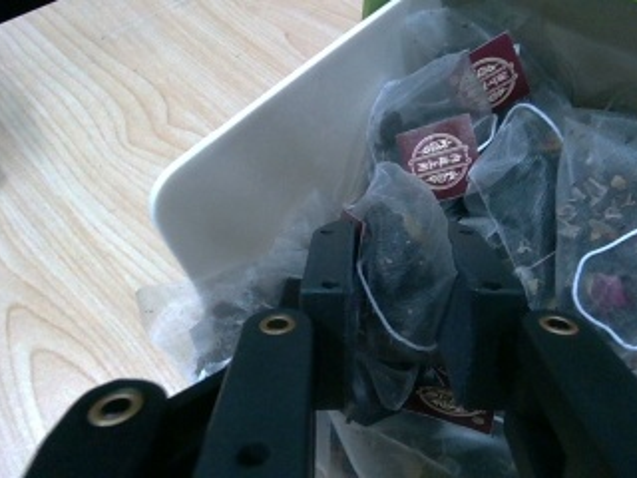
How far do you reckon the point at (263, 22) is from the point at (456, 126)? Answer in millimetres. My estimate is 260 millimetres.
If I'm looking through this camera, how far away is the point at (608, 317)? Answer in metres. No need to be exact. I'd estimate 0.09 metres.
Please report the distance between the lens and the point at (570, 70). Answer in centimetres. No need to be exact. The camera is 13 centimetres from the point at (570, 70).
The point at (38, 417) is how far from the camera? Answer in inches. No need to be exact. It's 7 inches away.
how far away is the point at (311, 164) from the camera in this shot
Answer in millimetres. The depth is 116 millimetres.
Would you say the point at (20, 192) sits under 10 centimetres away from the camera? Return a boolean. false
